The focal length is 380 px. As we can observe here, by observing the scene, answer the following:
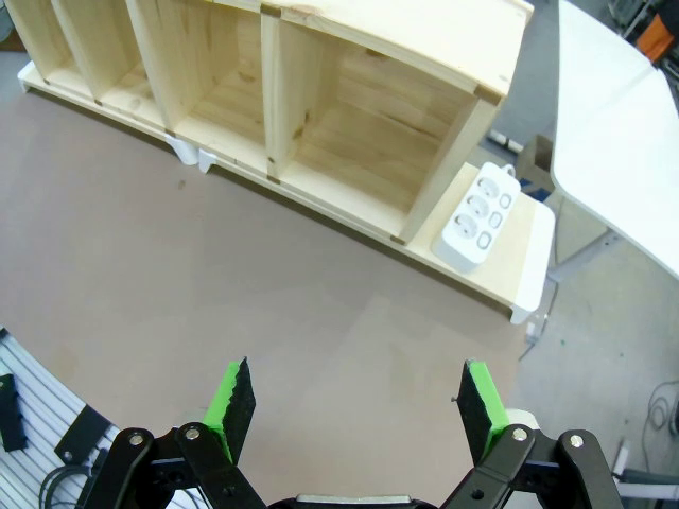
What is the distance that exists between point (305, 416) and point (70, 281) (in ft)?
1.328

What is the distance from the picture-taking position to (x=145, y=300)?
496 mm

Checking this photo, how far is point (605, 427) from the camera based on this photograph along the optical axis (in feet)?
4.576

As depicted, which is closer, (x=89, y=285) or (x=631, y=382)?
(x=89, y=285)

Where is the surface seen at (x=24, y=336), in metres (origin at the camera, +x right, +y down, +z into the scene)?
(-0.488, 0.112, 0.441)

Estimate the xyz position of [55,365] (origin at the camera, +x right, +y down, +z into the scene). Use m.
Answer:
(-0.417, 0.148, 0.437)

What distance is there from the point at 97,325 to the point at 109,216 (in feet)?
0.575

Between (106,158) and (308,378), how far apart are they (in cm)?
50.4

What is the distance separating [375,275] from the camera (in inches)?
21.90

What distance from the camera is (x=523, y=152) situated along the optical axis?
69.29 inches

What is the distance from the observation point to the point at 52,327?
1.495 feet

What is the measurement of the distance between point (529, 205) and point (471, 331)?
9.28 inches

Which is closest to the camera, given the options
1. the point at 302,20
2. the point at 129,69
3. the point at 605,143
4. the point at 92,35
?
the point at 302,20

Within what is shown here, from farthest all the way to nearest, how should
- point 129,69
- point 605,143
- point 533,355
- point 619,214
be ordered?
1. point 533,355
2. point 605,143
3. point 619,214
4. point 129,69

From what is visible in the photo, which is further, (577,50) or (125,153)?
(577,50)

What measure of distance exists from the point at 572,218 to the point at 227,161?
1.886 m

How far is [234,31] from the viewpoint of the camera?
0.521 meters

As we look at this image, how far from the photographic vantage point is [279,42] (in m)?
0.307

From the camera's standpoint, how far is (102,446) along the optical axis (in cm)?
52.1

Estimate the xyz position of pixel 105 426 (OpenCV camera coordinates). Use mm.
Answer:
(-413, 286, 542)

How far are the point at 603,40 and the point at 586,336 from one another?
1326 mm

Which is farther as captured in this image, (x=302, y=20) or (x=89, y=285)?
(x=89, y=285)

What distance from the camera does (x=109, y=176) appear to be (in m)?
0.557
